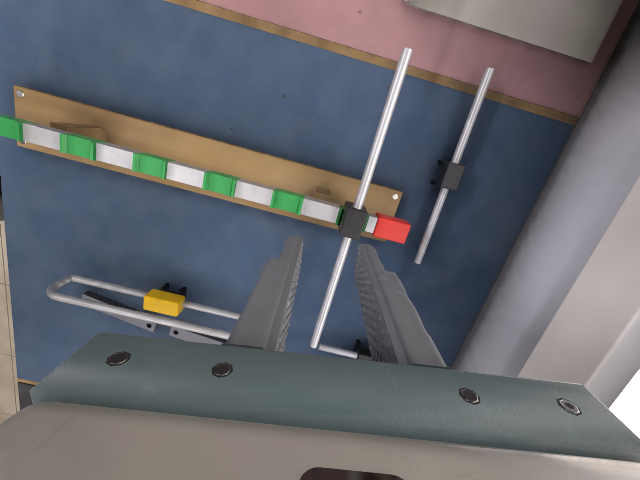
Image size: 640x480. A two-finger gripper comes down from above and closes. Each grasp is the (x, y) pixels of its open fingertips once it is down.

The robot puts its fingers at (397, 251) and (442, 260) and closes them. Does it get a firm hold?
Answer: No

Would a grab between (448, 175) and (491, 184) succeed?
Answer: No

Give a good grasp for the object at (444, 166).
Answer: [[419, 168], [469, 176]]

